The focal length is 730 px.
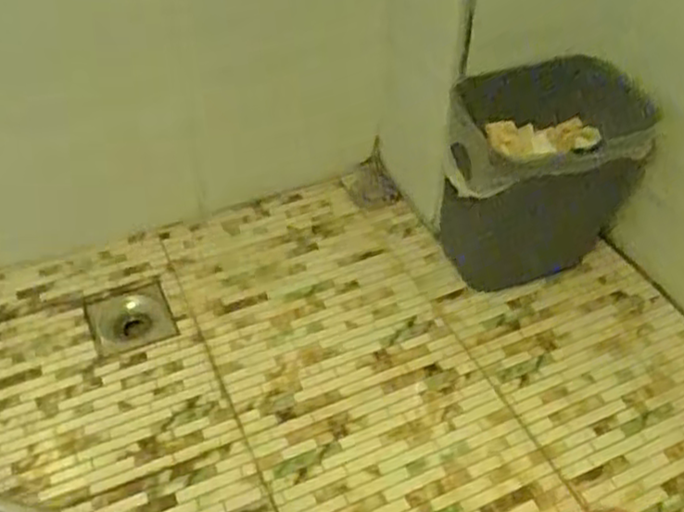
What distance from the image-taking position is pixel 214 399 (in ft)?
2.92

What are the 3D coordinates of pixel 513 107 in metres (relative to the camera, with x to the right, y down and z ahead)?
(0.219, -0.189, 0.927)

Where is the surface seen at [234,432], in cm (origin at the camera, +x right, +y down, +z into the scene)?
(-12.6, 20.6, 85.6)

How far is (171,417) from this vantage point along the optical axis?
871mm

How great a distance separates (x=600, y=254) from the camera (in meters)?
1.05

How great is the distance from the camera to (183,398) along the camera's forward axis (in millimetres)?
888

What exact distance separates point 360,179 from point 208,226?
9.93 inches

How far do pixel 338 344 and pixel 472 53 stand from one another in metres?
0.40

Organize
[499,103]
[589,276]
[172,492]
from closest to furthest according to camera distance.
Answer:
[172,492]
[499,103]
[589,276]

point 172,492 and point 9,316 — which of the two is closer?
point 172,492

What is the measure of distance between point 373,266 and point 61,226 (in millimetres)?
549

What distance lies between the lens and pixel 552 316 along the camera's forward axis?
97.5 cm

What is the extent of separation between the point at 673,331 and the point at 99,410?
73.6 cm

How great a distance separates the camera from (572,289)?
3.305ft

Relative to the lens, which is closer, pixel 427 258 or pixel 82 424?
pixel 82 424

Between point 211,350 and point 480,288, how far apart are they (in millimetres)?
377

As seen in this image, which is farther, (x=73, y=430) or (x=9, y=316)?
(x=9, y=316)

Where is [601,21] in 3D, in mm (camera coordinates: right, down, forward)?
(329, -297, 923)

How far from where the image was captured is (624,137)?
93.3 cm

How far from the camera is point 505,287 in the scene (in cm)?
101.9

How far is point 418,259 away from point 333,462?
0.34 meters

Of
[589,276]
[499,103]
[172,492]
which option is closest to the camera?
[172,492]

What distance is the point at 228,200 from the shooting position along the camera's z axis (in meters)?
1.20
